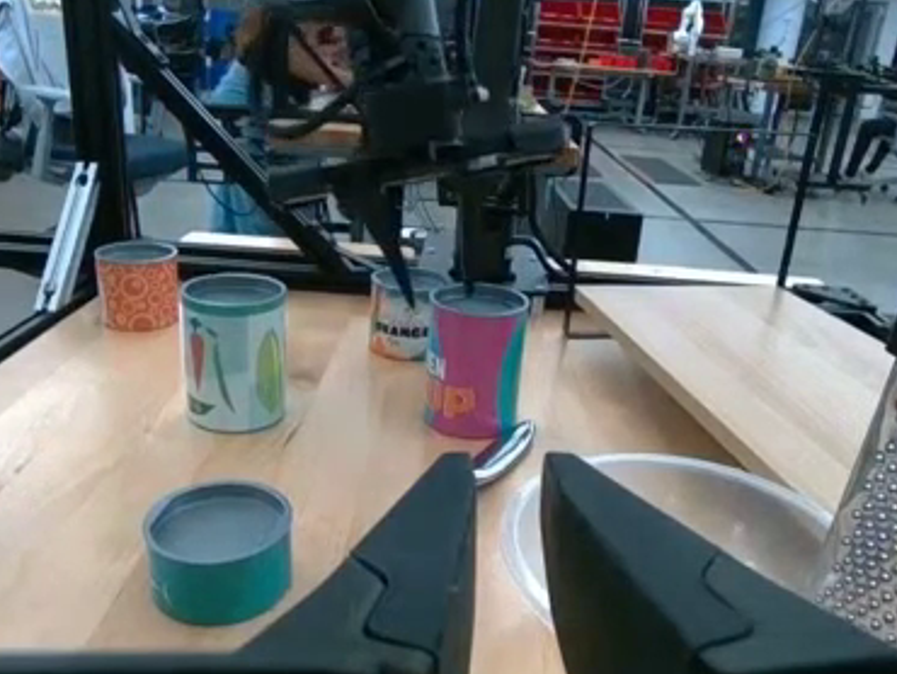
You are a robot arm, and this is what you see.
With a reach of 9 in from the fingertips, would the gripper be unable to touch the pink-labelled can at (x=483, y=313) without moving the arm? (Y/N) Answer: Y
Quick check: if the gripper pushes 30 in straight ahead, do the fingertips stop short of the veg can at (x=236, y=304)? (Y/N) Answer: N
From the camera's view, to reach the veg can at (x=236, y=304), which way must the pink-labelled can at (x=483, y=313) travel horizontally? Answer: left
